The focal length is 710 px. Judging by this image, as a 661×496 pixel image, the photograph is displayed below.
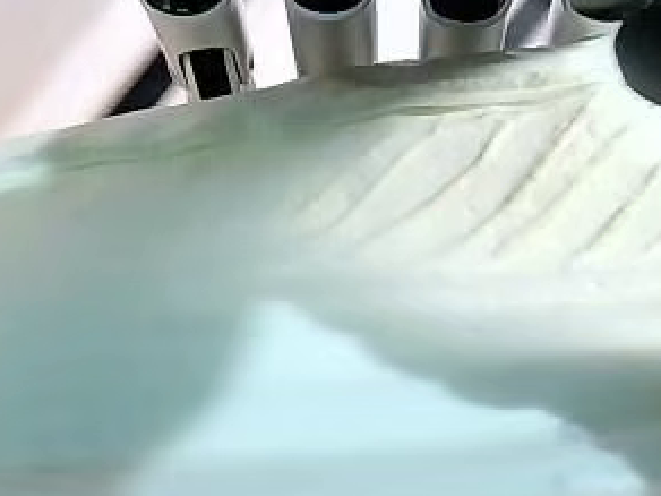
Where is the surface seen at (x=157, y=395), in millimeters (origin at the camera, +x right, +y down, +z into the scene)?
(-27, 23, 112)

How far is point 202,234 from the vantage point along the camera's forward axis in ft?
0.385

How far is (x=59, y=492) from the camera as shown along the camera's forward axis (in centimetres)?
11.6

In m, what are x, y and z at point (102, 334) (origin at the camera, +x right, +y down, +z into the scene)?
(-0.035, 0.014, 0.116)

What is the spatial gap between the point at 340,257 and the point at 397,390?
0.075ft

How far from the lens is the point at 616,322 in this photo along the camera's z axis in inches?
3.98

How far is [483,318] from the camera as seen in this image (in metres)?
0.106

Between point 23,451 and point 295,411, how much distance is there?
0.043 m

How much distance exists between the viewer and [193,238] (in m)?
0.117

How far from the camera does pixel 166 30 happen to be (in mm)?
131

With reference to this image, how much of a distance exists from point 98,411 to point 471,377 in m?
0.058

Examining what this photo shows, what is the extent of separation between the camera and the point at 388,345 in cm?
10.8

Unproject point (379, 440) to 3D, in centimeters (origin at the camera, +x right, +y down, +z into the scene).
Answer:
(0.8, 3.1, 11.1)

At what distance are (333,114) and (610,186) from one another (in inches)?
1.78

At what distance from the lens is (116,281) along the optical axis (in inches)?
4.63

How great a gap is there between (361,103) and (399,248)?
2.5 centimetres

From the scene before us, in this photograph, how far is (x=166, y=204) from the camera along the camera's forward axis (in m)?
0.120
